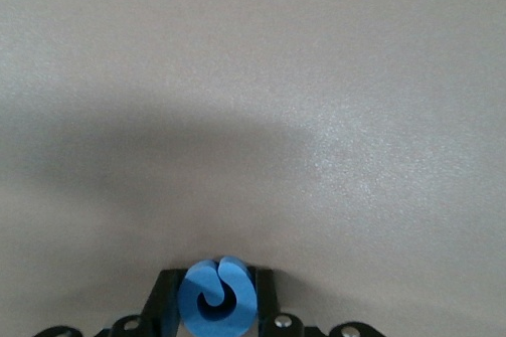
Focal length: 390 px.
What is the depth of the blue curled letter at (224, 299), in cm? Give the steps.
True span ≈ 3.0 cm
Opposite edges: (178, 308), (257, 294)
Apparent span = √((257 - 178)² + (308 - 294)²) = 80 px
Depth = focal length × true span / apparent span = 390 × 3.0 / 80 = 14.6 cm
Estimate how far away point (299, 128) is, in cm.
15.3
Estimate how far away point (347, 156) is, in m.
0.153
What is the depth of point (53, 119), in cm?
15.4
